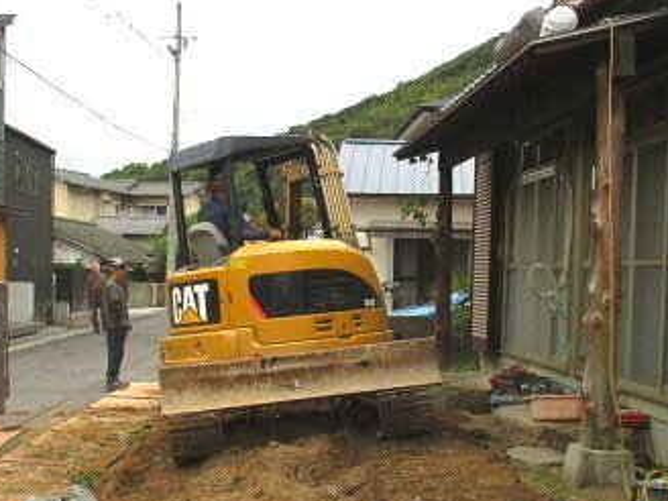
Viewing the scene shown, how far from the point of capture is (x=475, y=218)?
549 inches

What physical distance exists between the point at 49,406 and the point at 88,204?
186ft

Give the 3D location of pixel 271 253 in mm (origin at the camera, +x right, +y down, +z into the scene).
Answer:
(-473, 27, 7825)

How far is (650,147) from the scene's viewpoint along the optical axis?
27.1 feet

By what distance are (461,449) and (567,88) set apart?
3.12m

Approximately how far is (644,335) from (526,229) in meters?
3.59

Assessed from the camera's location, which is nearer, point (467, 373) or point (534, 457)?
point (534, 457)

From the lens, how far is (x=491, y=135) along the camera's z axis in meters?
11.1

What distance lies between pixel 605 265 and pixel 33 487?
4.68 meters

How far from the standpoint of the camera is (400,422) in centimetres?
810

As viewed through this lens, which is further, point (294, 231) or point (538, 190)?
point (538, 190)

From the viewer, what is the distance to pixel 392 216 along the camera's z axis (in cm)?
2522

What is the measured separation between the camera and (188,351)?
798cm

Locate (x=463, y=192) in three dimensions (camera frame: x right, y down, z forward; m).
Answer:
(3.10, -1.37, 25.12)

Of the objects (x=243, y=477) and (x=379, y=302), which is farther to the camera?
(x=379, y=302)

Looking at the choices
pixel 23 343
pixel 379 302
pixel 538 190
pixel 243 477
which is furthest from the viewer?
pixel 23 343

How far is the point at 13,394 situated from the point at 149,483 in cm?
735

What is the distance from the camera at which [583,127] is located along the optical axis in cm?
974

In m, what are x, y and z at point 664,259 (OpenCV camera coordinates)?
(2.48, 0.08, 7.84)

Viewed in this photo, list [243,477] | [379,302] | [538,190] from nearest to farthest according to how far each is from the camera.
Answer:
[243,477], [379,302], [538,190]

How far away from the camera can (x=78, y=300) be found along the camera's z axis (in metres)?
33.7

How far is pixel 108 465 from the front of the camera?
28.9 ft

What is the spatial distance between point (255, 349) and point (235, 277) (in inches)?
22.2
